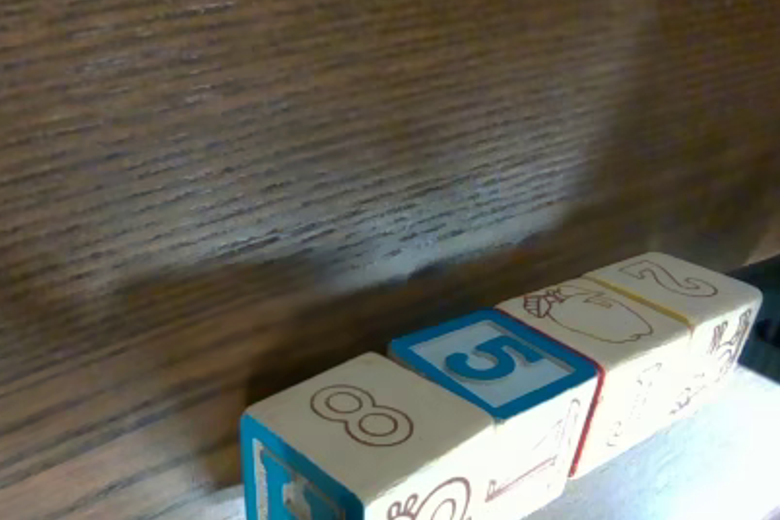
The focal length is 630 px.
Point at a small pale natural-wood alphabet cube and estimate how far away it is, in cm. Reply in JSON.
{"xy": [635, 342], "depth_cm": 12.5}
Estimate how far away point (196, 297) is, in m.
0.097
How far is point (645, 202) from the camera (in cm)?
15.7
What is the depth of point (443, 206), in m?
0.118
